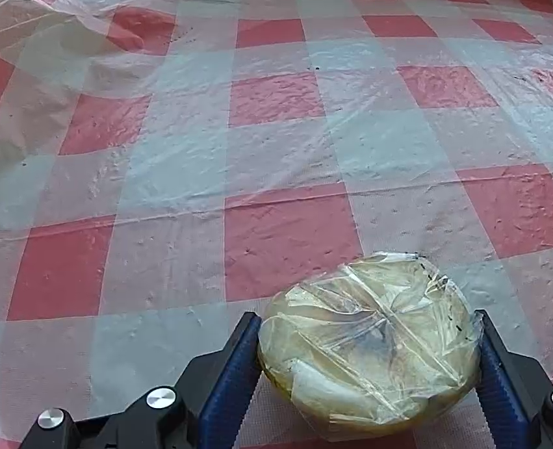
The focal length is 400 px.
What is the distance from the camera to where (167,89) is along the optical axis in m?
0.263

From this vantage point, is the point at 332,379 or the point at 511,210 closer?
the point at 332,379

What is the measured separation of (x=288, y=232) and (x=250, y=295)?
0.110 ft

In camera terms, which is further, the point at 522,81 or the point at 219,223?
the point at 522,81

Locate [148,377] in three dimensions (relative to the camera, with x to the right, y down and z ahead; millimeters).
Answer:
(-49, 55, 135)

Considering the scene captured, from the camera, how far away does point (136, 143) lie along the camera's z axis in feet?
0.741

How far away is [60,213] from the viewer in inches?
7.69

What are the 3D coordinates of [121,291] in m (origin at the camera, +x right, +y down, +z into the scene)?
(-0.067, 0.028, 0.161)

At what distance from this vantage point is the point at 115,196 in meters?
0.198

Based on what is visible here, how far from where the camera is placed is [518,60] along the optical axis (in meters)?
0.265

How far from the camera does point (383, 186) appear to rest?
0.598ft

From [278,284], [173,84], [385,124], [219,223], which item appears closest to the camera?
[278,284]

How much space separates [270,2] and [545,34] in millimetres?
283

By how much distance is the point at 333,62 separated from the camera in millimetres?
267

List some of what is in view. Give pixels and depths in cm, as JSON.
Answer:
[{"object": "checkered bench", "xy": [299, 128], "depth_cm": 21.7}, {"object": "plastic-wrapped cut fruit", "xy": [371, 355], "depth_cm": 10.0}]

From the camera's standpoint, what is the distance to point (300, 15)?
336 millimetres

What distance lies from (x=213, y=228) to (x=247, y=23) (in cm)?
23.4

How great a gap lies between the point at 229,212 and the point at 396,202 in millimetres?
76
